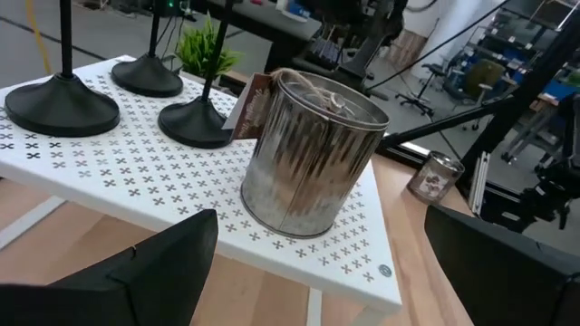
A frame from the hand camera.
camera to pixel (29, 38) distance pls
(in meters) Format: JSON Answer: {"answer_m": 2.35}
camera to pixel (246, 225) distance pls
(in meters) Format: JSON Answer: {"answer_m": 0.19}
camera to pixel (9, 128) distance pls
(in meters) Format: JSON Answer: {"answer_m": 0.19}
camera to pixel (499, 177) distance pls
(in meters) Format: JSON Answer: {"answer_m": 3.05}
